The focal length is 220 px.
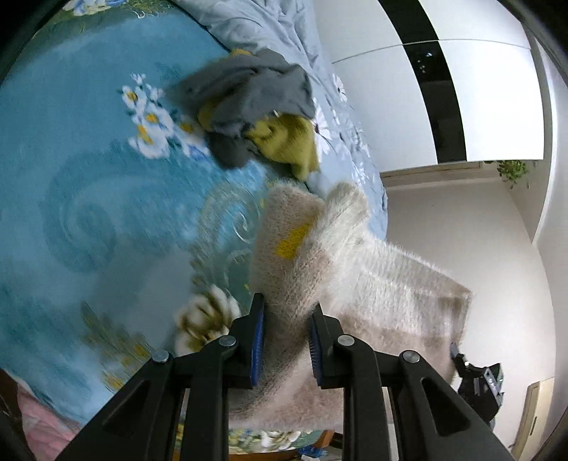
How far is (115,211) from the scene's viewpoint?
0.23m

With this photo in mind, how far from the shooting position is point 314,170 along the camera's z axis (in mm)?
588

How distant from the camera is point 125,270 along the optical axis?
0.763 feet

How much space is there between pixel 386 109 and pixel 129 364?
186.7 centimetres

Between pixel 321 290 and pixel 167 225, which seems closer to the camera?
pixel 321 290

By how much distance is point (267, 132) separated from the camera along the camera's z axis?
17.31 inches

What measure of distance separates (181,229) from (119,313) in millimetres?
160

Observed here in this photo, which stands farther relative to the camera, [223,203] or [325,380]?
[223,203]

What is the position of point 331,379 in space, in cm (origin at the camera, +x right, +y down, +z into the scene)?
(1.6, 4.7, 6.1)

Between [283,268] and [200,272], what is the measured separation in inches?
10.37

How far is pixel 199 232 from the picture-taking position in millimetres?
341

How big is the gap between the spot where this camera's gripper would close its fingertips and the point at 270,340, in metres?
0.03

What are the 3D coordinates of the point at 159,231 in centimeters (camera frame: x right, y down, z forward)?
(-17.9, -1.2, 28.0)

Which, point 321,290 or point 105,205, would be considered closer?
point 321,290

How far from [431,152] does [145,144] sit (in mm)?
1987

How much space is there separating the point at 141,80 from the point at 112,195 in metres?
0.23

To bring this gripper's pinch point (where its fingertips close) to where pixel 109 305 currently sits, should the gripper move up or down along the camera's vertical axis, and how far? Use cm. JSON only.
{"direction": "down", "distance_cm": 5.1}

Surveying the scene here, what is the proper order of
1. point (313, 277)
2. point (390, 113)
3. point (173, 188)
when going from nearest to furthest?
1. point (313, 277)
2. point (173, 188)
3. point (390, 113)

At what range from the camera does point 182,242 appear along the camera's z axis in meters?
0.31

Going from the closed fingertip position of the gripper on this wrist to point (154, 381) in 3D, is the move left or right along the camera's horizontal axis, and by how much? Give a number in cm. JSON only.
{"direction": "left", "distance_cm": 4.0}

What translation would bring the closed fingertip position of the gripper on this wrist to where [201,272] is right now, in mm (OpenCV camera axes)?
(-133, 18, 206)

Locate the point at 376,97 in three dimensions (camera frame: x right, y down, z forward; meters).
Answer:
(0.687, -1.045, 1.236)

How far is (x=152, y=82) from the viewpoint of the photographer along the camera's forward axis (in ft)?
0.88

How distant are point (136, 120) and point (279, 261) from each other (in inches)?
13.54

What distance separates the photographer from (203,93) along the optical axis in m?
0.32

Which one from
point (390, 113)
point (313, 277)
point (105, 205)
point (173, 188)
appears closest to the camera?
point (313, 277)

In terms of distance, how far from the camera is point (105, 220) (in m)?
0.22
